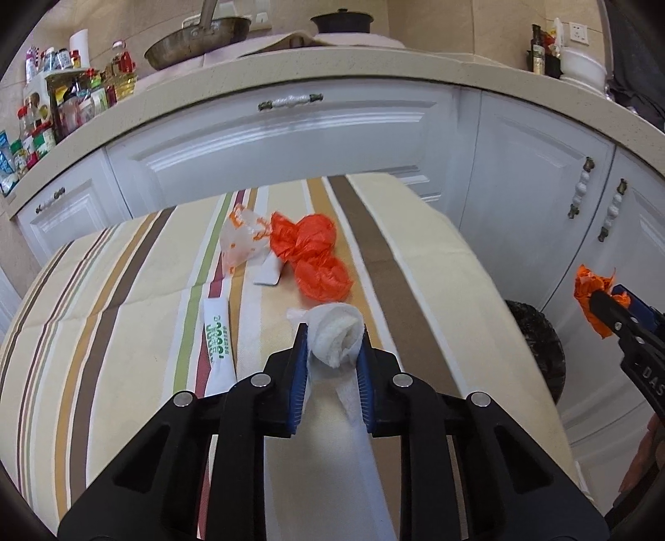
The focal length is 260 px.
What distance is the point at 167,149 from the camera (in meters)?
0.379

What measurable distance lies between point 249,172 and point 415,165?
393 millimetres

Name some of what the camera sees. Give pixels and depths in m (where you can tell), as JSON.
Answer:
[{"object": "speckled worktop", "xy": [332, 70], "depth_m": 0.367}, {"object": "black pot", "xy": [341, 21]}, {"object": "metal pan", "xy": [195, 40]}, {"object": "striped cloth-covered desk", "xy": [124, 325], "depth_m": 0.186}, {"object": "crumpled white paper tissue", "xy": [334, 337], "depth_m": 0.103}]

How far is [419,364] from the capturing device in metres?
0.152

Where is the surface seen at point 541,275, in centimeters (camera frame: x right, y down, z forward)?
(44.7, 1.4, 42.2)

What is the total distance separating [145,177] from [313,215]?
1.411 feet

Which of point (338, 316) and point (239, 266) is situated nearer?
point (338, 316)

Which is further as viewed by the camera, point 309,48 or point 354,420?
point 309,48

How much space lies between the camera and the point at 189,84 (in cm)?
30.3

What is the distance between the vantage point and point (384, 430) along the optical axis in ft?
0.210

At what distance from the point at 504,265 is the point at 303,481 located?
62.3 cm

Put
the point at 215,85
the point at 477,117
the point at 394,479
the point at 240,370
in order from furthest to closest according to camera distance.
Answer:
1. the point at 477,117
2. the point at 215,85
3. the point at 240,370
4. the point at 394,479

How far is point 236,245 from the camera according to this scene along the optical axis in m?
0.214

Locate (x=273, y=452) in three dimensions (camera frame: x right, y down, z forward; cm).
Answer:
(-3.4, 10.3, 11.6)

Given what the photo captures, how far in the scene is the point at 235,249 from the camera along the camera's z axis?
0.711ft

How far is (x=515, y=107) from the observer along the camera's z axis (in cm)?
34.7

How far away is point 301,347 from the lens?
3.88 inches

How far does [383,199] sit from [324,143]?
24.9 centimetres
